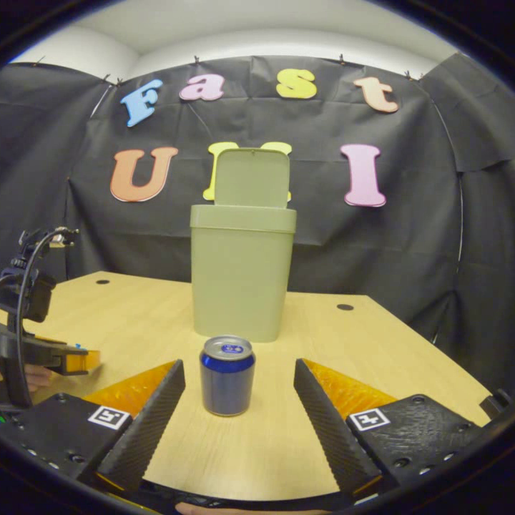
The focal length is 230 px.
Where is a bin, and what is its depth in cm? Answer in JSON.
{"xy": [242, 279], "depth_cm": 42.6}
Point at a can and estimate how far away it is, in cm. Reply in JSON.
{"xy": [227, 375], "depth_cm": 21.1}
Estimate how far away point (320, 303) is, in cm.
70.8
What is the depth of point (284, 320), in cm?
56.8
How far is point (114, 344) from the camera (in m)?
0.378
